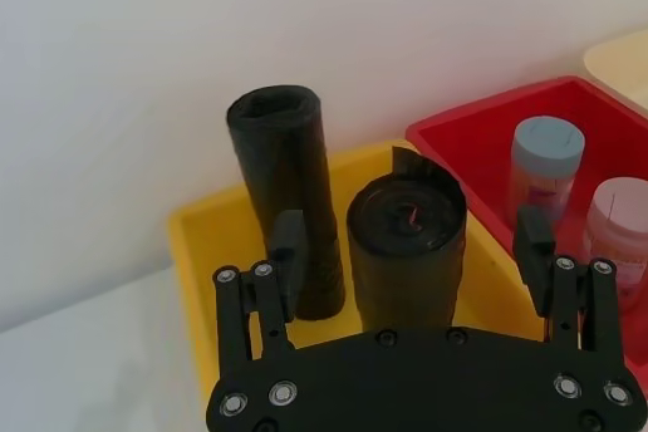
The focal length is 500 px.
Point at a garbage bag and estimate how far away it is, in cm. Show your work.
Position in the image: (405, 293)
Edge pixels: (349, 240), (465, 236)
Span in the image = √((465 − 349)² + (240 − 236)²) = 116 px
Real span ≈ 4.3 cm
Depth = focal length × real span / span in the image = 500 × 4.3 / 116 = 18.5 cm
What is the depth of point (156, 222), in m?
0.344
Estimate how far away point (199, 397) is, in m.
0.292
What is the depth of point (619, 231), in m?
0.290
